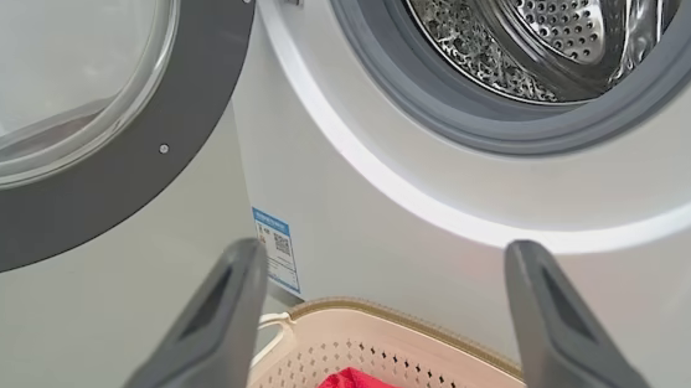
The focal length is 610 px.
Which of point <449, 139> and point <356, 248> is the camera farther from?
point <356, 248>

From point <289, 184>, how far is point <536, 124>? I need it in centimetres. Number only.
28.2

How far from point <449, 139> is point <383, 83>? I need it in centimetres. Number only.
7.5

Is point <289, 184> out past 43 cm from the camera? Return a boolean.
True

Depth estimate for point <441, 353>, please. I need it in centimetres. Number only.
52.4

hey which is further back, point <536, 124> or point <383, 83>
point <383, 83>

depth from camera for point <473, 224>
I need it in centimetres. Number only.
51.5

